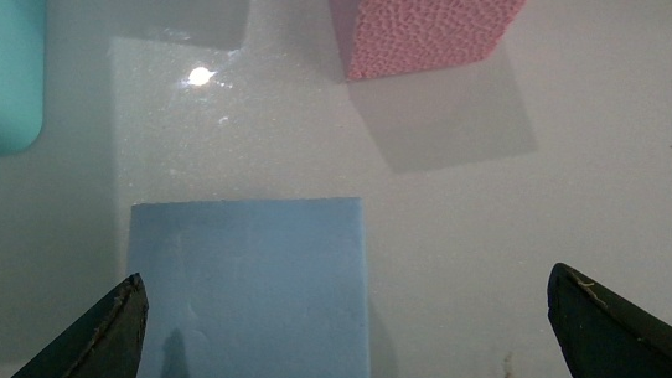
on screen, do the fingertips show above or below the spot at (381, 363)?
Above
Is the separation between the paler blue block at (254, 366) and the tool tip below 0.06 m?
Yes
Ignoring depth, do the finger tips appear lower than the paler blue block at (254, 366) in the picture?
No
